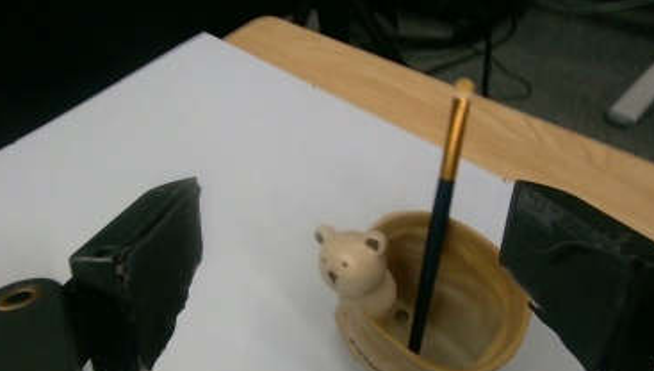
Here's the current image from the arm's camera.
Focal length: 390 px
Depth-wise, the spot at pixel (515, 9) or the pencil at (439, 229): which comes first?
the pencil at (439, 229)

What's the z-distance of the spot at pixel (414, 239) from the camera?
0.196 m

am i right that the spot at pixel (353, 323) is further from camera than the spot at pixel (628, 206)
nope

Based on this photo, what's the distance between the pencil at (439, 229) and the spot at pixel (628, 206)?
0.204 m

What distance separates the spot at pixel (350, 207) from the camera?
0.286 m

